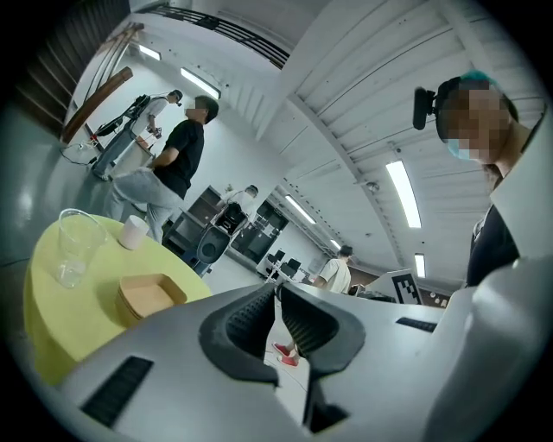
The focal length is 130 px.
The point at (177,173) sits 70 cm from the camera.
The scene depth at the point at (308,211) is 379 cm.
Measured from the camera, the point at (356,173) is 178 cm away.
The point at (184,217) has a depth from the camera of 167 cm.
The point at (271,135) sits 238 cm from the camera.
Along the camera's viewing axis, the point at (183,161) is 69 cm out.
Seen from the camera, the point at (252,101) lies at a depth of 186 cm.
